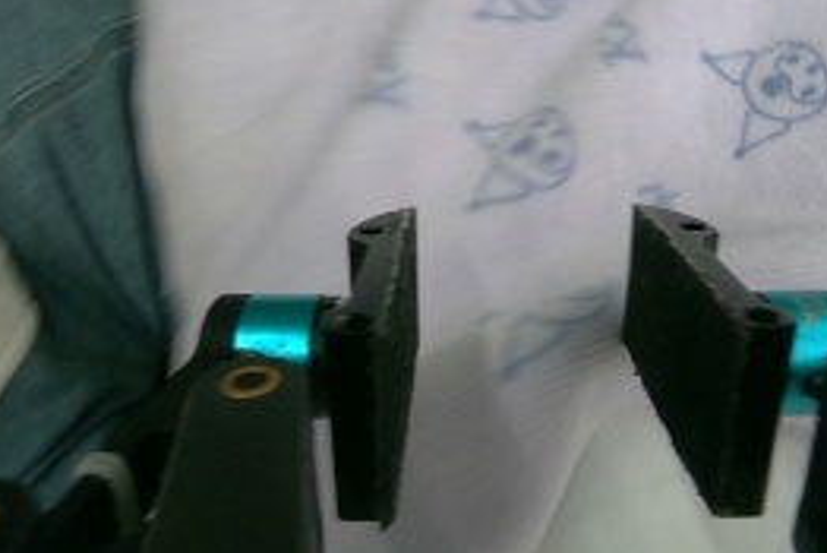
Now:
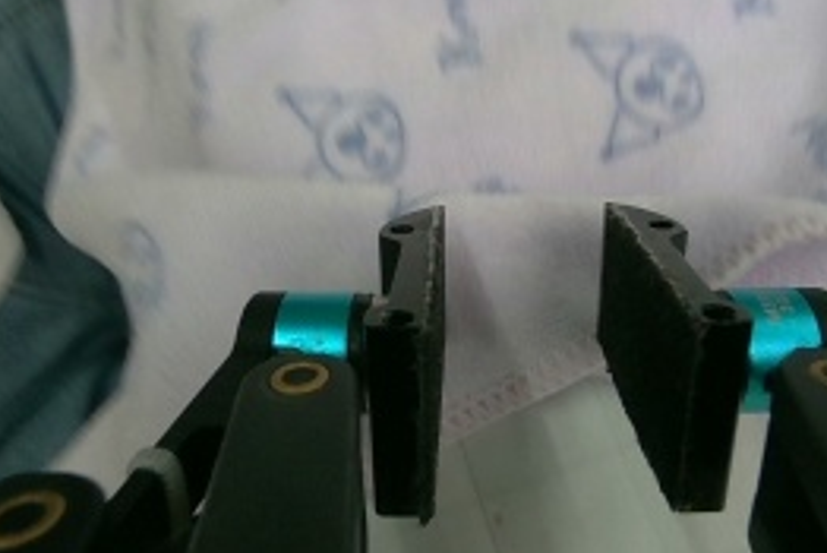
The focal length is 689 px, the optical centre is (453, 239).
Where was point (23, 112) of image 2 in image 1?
[38, 190]
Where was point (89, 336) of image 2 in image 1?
[100, 402]
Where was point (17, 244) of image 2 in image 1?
[33, 317]
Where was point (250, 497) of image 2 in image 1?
on the gripper
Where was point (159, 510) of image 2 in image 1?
on the gripper
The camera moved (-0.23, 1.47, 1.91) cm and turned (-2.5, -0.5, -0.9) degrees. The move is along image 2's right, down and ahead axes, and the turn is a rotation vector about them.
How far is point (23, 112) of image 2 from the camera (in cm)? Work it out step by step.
In image 1: (38, 190)
Lens distortion: small
Corrected for the turn = (38, 190) rotated by (2.5, 0.5, 0.9) degrees = (45, 154)
Parallax in y = 154 - 112 = 42 px
Pixels from centre = 154 - 239 = -85 px
Depth = (focal length * move down - pixels from centre * move ahead) / parallax = (689 * 1.47 - (-85) * 1.91) / 42 = (1012.83 - (-162.35)) / 42 = 1175.18 / 42 = 28.0 cm
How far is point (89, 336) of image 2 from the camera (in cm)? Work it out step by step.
In image 1: (100, 402)
Lens distortion: small
Corrected for the turn = (100, 402) rotated by (2.5, 0.5, 0.9) degrees = (108, 364)
Parallax in y = 364 - 336 = 28 px
Pixels from centre = 364 - 239 = 125 px
Depth = (focal length * move down - pixels from centre * move ahead) / parallax = (689 * 1.47 - 125 * 1.91) / 28 = (1012.83 - 238.75) / 28 = 774.08 / 28 = 27.6 cm
